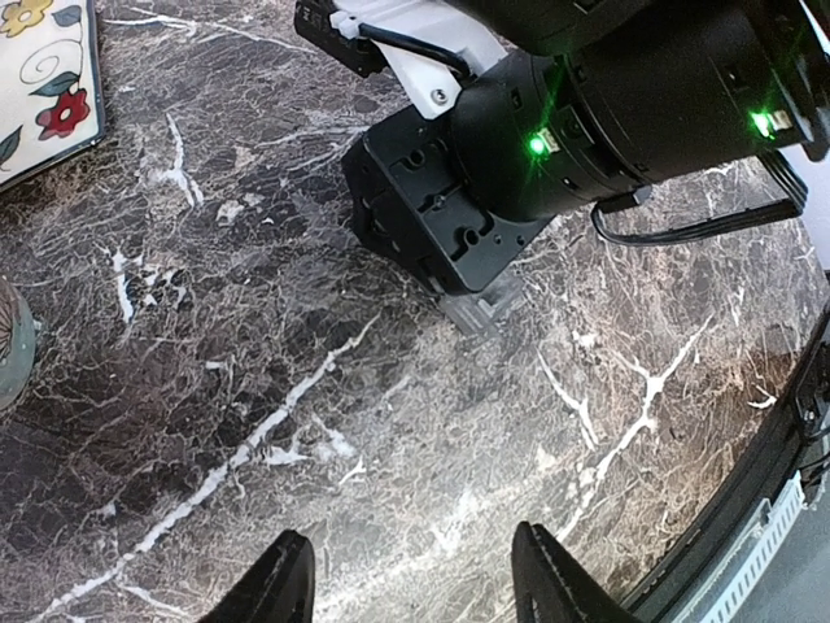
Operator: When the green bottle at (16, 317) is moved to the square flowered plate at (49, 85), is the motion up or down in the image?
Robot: Up.
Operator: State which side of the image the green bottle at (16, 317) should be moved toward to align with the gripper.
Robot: Right.
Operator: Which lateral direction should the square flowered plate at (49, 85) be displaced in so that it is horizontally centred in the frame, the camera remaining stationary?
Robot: Right.
